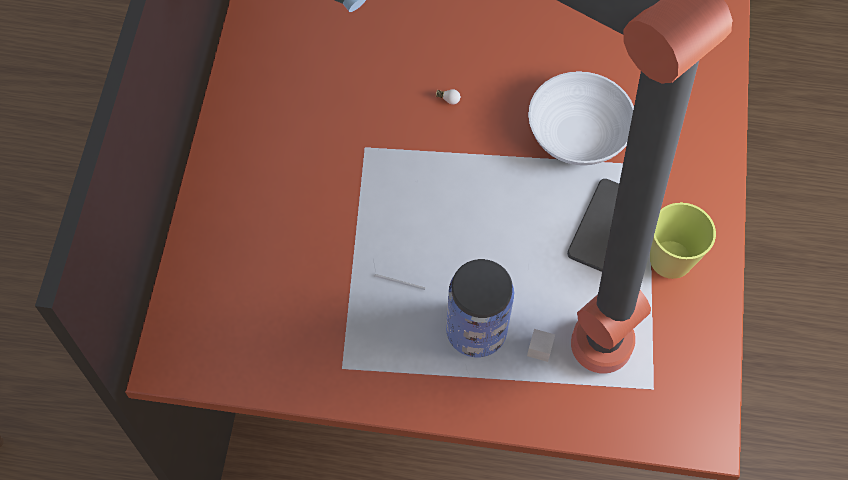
(1) What is the distance between the camera and the jar seen at (479, 308)? I need it in m. A rough figure will do.
Solution: ~1.5 m
(2) What depth does the camera see the point at (612, 349) at? I need it in m. A rough figure will do.
Solution: ~1.6 m
(3) Report the depth value at the block seen at (541, 345). I need it in m. A rough figure will do.
Solution: ~1.6 m
(4) Compare the depth of the point at (211, 465) and the cup seen at (681, 239). Which is farther?
Solution: The point at (211, 465)
